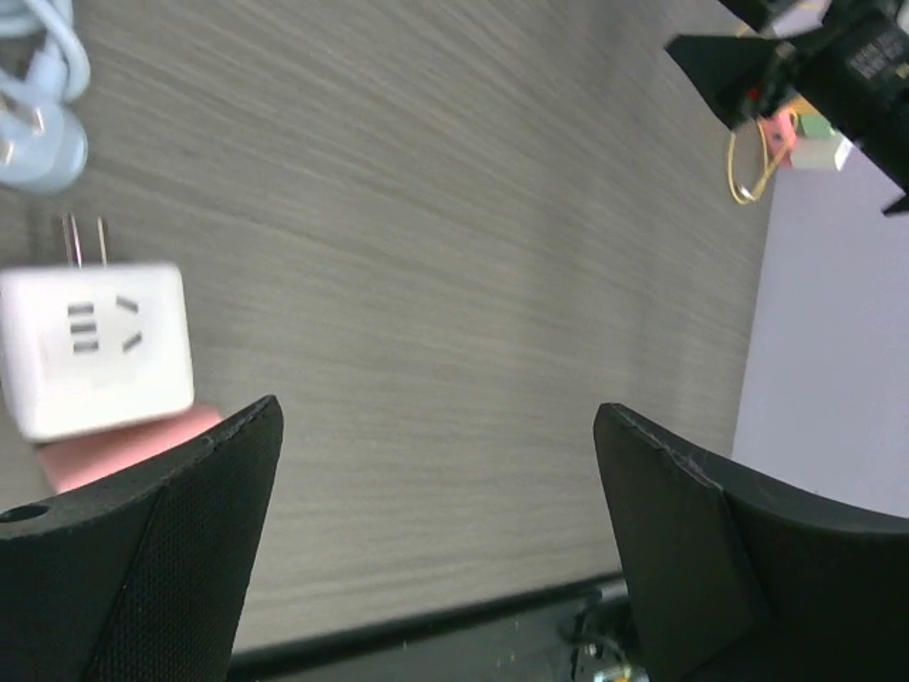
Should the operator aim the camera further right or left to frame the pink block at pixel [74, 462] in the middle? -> left
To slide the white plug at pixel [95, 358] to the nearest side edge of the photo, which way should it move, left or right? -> left
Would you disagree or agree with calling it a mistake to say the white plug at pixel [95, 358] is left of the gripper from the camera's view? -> disagree
